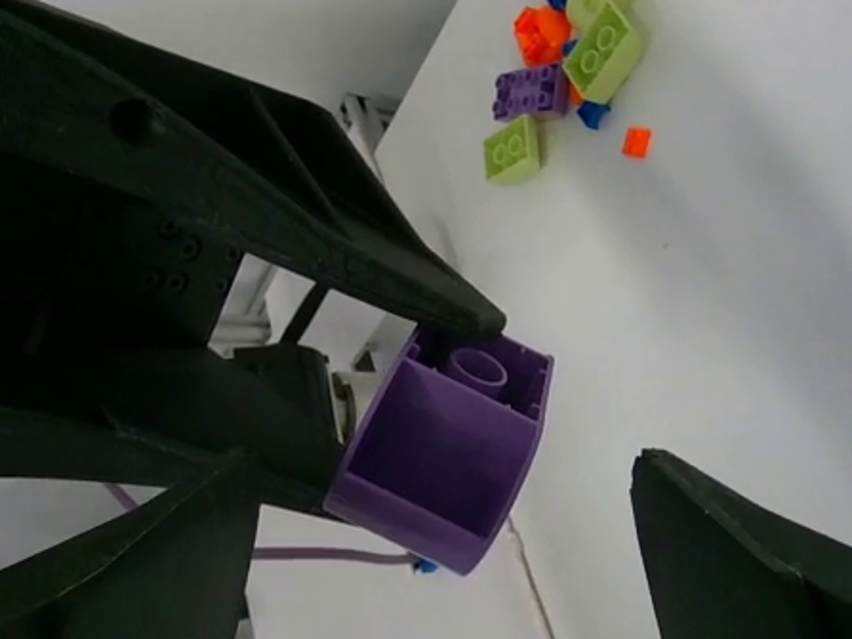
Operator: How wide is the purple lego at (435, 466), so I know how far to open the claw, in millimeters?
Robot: Probably around 32 mm.
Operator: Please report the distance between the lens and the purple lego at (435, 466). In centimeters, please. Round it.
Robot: The depth is 14 cm.
